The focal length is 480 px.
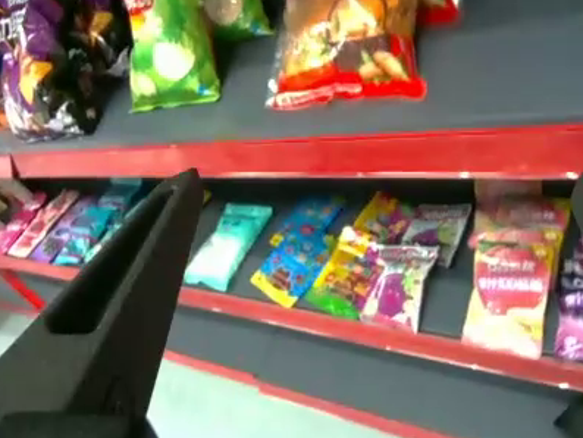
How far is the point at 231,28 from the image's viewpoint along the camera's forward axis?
68.8 centimetres

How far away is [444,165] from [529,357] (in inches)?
15.80

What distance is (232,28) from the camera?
27.08 inches

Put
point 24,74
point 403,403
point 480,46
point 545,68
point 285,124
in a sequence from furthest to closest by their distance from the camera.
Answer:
point 403,403
point 24,74
point 285,124
point 480,46
point 545,68

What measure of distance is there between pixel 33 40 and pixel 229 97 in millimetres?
298

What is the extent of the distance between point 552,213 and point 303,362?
0.763 metres

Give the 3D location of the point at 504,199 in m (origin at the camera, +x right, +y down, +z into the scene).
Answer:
(0.365, -0.033, 0.781)

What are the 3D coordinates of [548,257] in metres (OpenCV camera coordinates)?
(0.371, 0.057, 0.651)

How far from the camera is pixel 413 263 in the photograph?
31.84 inches

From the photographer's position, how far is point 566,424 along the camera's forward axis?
87.5 centimetres

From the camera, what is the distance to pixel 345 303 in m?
0.902

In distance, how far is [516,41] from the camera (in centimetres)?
40.1

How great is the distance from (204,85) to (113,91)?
9.49 inches

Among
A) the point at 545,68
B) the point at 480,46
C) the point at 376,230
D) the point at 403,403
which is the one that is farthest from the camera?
the point at 403,403

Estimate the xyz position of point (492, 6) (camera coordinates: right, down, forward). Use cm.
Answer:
(20.4, -21.6, 45.9)

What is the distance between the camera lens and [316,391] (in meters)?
1.215

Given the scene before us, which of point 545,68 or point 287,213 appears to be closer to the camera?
point 545,68

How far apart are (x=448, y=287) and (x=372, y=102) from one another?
0.435m

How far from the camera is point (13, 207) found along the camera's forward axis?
1520mm

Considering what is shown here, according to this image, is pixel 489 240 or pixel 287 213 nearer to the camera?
pixel 489 240

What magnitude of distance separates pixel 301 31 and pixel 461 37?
162 mm

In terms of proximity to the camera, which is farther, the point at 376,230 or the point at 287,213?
the point at 287,213

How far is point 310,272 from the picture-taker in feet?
3.263
